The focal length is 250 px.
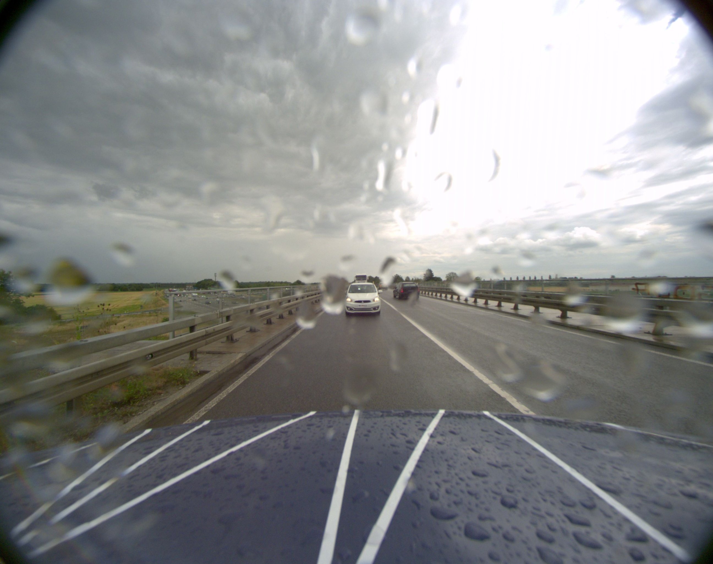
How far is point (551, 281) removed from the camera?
1324 cm

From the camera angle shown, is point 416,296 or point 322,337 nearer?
point 322,337

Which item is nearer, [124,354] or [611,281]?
[124,354]

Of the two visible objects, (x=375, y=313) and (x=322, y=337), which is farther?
(x=375, y=313)

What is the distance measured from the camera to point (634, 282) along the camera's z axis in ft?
30.4

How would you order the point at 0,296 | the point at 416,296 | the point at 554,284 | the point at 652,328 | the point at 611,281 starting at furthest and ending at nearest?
the point at 0,296
the point at 416,296
the point at 554,284
the point at 611,281
the point at 652,328

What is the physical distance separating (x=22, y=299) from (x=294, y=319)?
307 ft

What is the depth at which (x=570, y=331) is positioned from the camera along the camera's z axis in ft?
23.7

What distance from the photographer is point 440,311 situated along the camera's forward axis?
12503 millimetres

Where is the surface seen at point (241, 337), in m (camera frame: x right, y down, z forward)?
(-3.33, 1.51, 7.15)

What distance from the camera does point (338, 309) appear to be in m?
14.8

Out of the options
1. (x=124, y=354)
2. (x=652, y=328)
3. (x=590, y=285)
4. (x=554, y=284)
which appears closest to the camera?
(x=124, y=354)

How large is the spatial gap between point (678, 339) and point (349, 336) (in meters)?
7.85

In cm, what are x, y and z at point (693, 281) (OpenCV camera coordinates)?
(1019, -9, 759)

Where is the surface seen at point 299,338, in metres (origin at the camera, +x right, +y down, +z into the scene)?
(-1.77, 1.63, 7.60)

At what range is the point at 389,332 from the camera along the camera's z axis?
8.01m

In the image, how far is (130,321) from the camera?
63279 mm

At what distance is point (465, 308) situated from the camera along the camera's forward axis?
13648 mm

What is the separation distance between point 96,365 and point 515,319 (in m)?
11.4

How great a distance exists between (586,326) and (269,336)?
951 cm

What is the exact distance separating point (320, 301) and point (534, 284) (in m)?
14.1

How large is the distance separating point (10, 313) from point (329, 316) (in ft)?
314

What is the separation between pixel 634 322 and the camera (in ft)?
19.8
